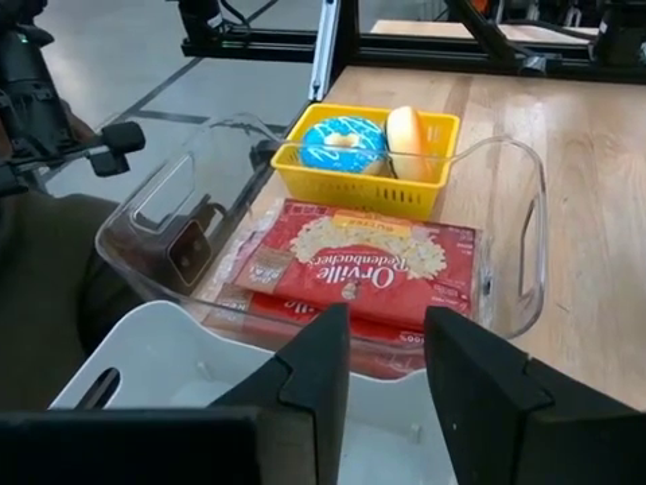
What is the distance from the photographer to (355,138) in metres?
0.392

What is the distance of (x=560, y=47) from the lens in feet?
1.844

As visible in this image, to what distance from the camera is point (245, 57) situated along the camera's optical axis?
2.285 ft

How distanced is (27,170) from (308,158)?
230 millimetres

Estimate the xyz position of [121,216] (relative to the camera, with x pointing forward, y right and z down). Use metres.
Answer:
(0.281, -0.128, -0.017)

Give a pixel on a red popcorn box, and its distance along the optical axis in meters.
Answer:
(361, 263), 0.304 meters

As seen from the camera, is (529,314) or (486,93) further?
(486,93)

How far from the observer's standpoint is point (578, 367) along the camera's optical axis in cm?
28.1

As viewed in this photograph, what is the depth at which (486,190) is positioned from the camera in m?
0.415

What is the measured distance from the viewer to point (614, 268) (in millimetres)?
334

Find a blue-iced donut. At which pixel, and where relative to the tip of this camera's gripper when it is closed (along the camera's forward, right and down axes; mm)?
[339, 146], offset (266, -1, -102)

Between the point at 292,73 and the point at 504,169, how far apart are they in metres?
2.227

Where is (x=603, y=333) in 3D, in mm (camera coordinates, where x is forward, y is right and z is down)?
(296, 198, 64)

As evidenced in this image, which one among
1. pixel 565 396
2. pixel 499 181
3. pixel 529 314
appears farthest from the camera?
pixel 499 181

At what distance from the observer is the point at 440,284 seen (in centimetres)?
29.1

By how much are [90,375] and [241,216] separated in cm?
21.6

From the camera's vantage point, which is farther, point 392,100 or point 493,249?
point 392,100

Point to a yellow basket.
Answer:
(361, 190)

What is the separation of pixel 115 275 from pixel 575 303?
23.29 inches

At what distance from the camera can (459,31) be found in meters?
0.663

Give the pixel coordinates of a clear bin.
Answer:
(522, 231)
